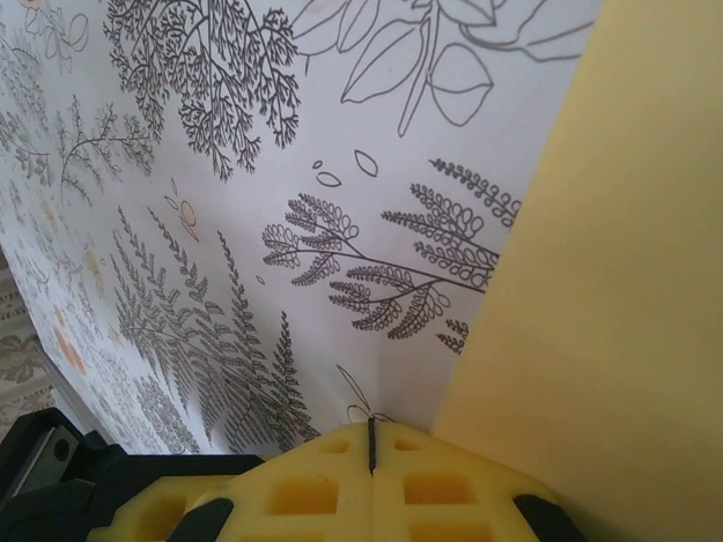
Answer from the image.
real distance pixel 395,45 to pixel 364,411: 7.2 cm.
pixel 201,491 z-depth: 10.7 cm.
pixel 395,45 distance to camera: 6.2 cm.
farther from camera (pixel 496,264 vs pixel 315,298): Pixel 315,298.
